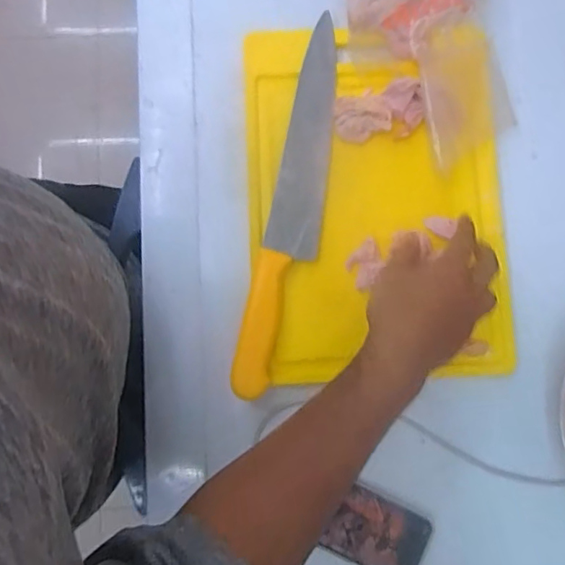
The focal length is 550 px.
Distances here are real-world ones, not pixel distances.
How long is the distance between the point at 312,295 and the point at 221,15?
302 millimetres

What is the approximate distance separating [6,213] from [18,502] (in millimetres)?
179

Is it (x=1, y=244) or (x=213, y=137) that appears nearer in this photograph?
(x=1, y=244)

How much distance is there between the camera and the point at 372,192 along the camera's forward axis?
52.8 centimetres

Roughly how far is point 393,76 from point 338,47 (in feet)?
0.232

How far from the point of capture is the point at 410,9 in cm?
48.6

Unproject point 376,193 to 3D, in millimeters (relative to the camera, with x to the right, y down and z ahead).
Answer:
(91, -87, 528)

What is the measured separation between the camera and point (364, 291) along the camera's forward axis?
0.516m

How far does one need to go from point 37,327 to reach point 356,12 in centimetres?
40.5

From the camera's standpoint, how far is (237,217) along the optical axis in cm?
53.3

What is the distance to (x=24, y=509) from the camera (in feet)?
0.861

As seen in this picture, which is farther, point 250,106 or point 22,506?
point 250,106

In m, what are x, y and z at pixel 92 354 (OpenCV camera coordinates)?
(-0.130, 0.048, 0.388)

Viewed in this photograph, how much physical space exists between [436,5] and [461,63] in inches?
2.37

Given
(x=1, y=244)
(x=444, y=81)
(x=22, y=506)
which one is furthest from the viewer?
(x=444, y=81)

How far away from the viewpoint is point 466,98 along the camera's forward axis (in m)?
0.505

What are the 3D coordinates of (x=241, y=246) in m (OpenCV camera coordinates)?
(-0.040, -0.036, 0.533)

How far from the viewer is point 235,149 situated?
53.7 cm

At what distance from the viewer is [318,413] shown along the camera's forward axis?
0.473 m

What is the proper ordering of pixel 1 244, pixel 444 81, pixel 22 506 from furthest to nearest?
pixel 444 81 → pixel 1 244 → pixel 22 506

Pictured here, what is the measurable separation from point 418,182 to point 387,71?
0.112 m

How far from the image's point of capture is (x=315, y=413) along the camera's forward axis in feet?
1.554

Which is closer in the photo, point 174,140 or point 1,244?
point 1,244
